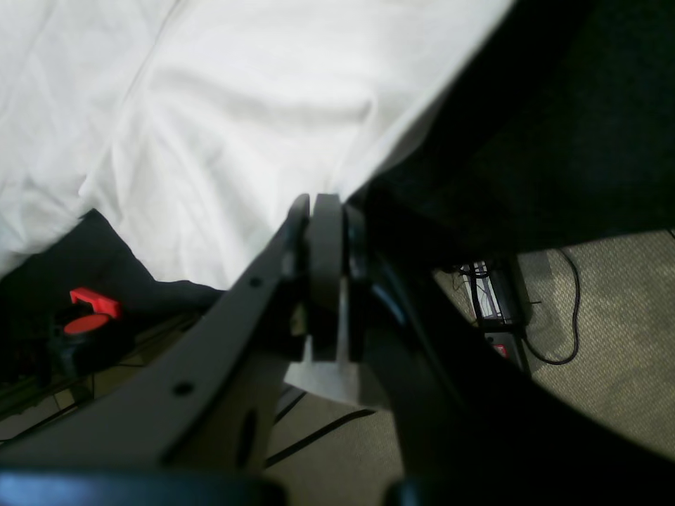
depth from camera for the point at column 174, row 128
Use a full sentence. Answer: The camera is separated from the point at column 174, row 128 by 6.3 in.
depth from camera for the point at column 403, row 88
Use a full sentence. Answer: The camera is separated from the point at column 403, row 88 by 4.1 in.
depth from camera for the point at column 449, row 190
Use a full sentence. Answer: The camera is separated from the point at column 449, row 190 by 4.3 in.
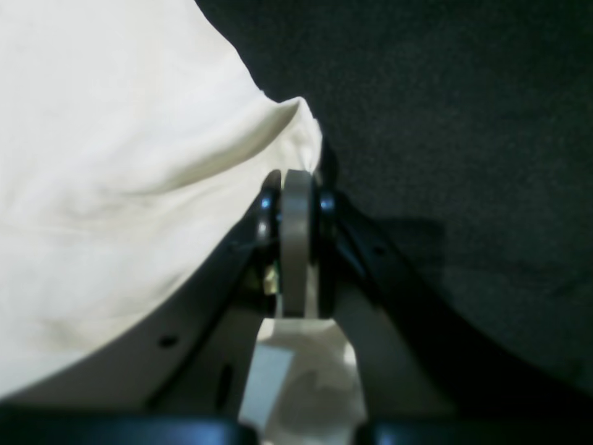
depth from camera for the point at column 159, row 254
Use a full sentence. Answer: The camera is separated from the point at column 159, row 254 by 5.8 in.
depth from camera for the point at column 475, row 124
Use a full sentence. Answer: The camera is separated from the point at column 475, row 124 by 5.4 in.
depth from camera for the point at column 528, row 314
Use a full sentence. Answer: The camera is separated from the point at column 528, row 314 by 5.6 in.
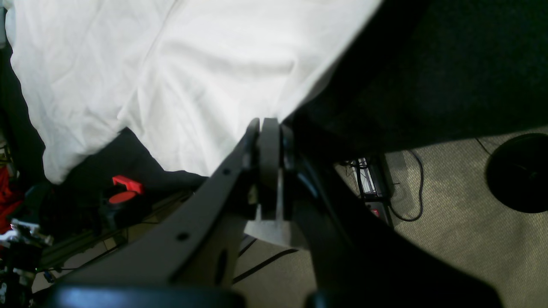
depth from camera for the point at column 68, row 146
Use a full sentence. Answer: The camera is separated from the point at column 68, row 146 by 13.0 in.
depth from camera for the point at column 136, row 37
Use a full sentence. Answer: The camera is separated from the point at column 136, row 37 by 7.1 in.
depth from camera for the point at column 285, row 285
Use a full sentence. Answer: The camera is separated from the point at column 285, row 285 by 52.0 in.
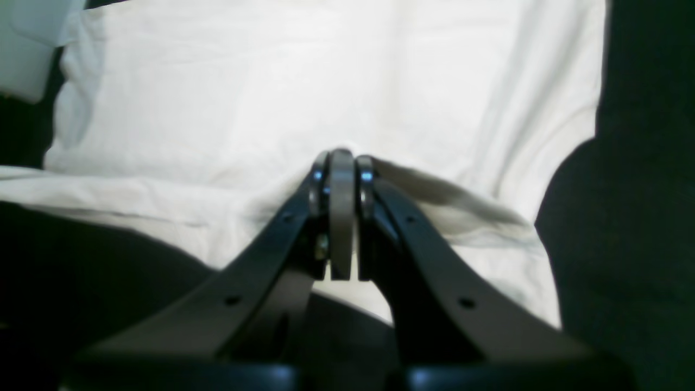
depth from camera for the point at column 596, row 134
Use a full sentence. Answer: The camera is separated from the point at column 596, row 134 by 8.1 in.
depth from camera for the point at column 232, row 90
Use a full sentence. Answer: The camera is separated from the point at column 232, row 90 by 13.0 in.
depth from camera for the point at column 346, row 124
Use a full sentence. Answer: The camera is separated from the point at column 346, row 124 by 10.8 in.
